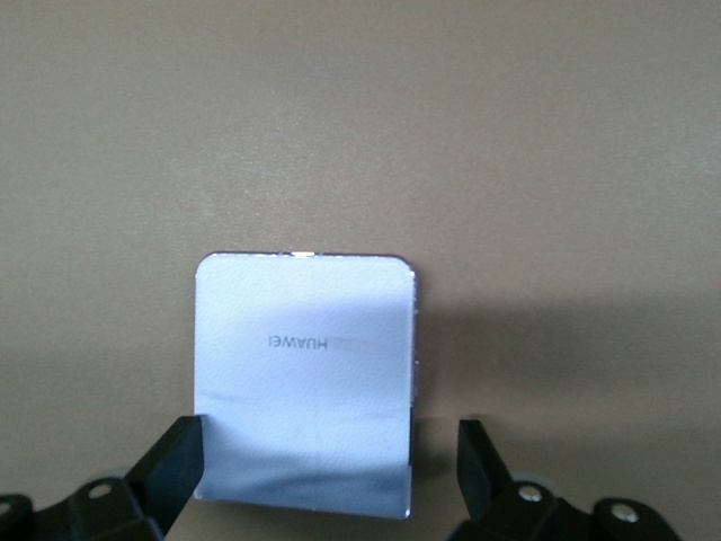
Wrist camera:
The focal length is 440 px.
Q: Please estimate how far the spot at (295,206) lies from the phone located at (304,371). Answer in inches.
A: approx 2.4 in
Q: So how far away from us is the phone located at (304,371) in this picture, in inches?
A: It's roughly 5.5 in from the lens.
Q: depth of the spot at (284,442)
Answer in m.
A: The spot at (284,442) sits about 0.141 m away.
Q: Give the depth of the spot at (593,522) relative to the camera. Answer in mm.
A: Around 98 mm.
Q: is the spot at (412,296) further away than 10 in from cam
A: no
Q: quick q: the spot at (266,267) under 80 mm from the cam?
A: no
